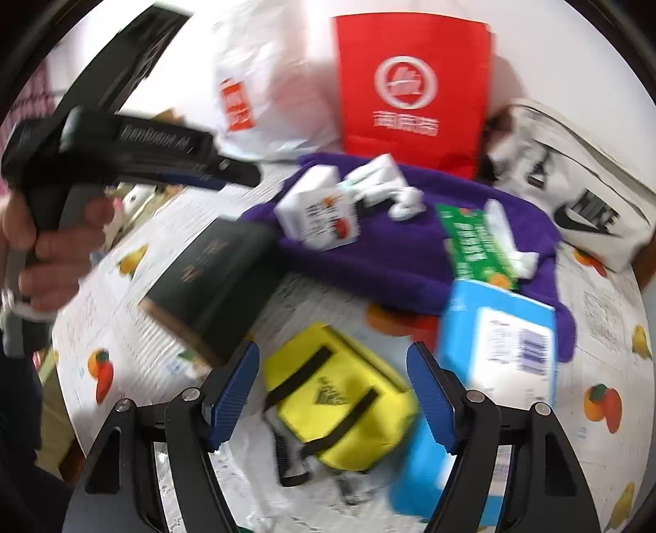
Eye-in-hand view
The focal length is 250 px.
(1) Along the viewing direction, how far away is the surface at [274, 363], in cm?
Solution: 17.1 cm
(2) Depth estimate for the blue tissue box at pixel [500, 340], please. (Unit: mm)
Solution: 129 mm
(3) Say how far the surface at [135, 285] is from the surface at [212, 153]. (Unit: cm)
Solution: 26.7 cm
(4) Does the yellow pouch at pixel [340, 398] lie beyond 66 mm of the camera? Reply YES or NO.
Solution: YES
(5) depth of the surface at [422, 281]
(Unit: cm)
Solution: 19.1 cm
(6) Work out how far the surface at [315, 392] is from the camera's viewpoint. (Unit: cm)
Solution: 16.1 cm
